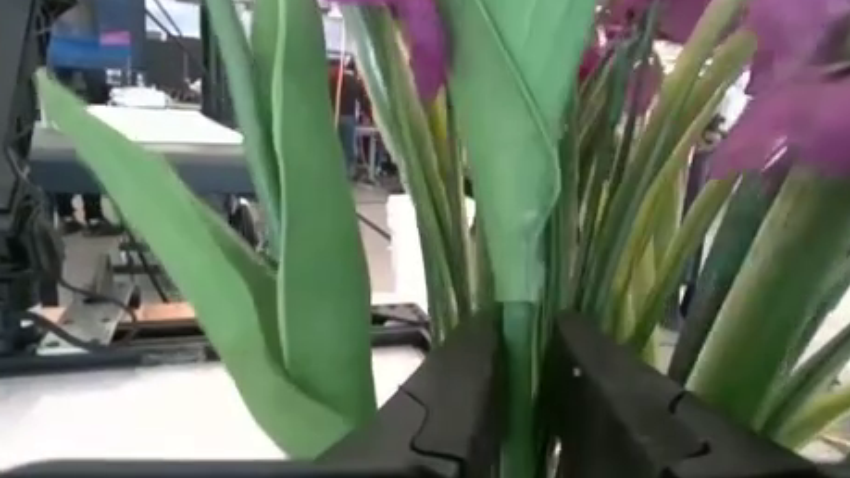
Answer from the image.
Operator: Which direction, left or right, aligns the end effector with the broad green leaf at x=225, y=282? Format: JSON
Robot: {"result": "left"}
